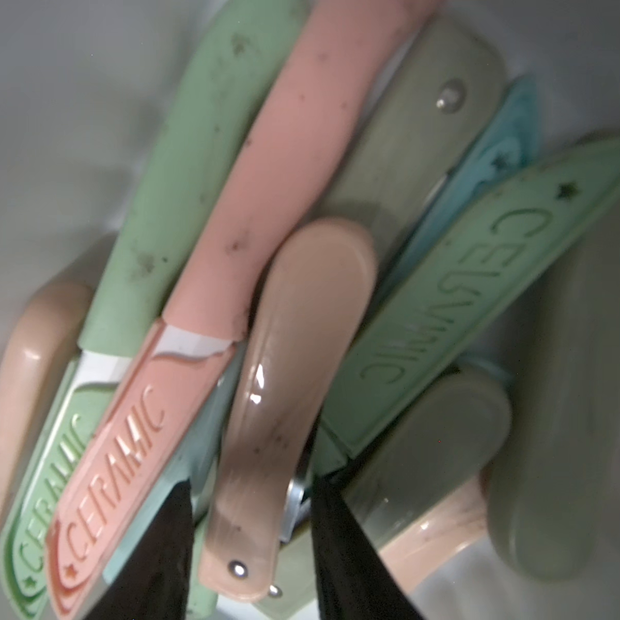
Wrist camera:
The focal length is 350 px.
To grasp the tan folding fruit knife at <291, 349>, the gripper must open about 2 cm.
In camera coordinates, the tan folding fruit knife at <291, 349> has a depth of 7 cm.
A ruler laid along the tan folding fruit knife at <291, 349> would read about 8 cm.
